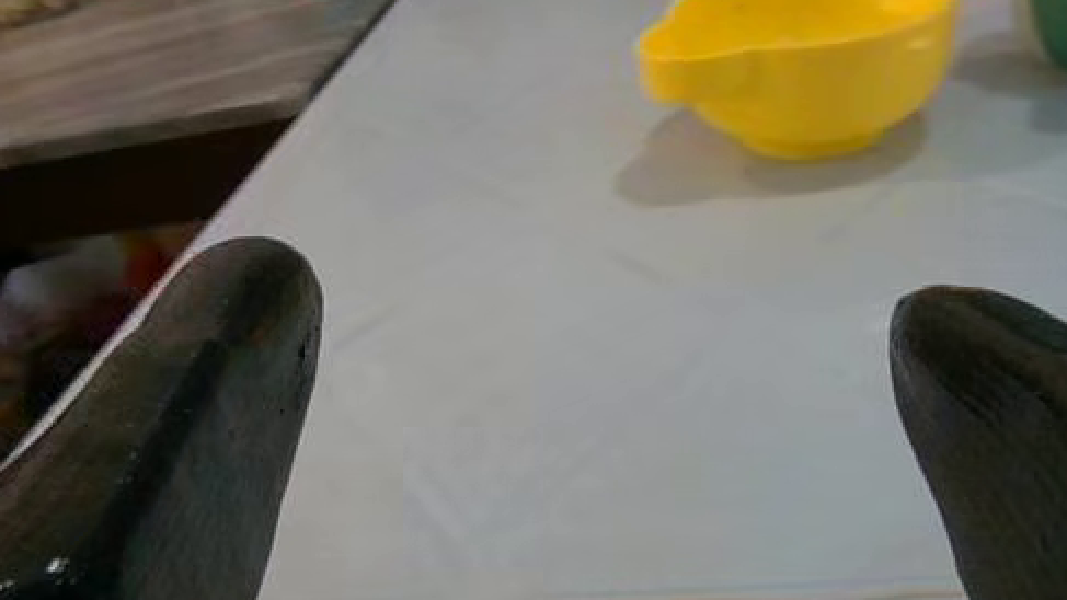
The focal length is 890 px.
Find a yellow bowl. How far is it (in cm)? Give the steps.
Position in the image: (807, 55)
Opposite edges: (644, 81), (954, 36)
Span in the image = sqrt((954 - 644)^2 + (81 - 36)^2) = 313 px
Physical span ≈ 10.7 cm
Depth = focal length * physical span / span in the image = 890 * 10.7 / 313 = 30.4 cm
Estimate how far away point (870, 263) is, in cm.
27.3
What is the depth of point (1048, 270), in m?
0.251
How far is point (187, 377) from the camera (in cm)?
6.9
